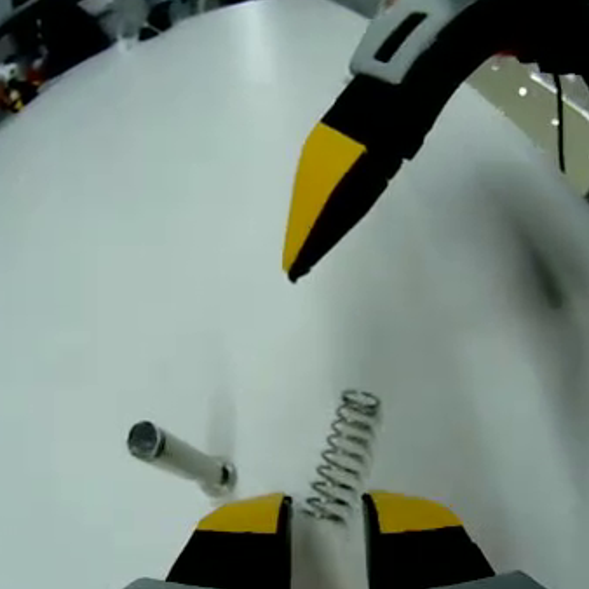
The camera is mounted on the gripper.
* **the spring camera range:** 14 centimeters.
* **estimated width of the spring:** 2 centimeters.
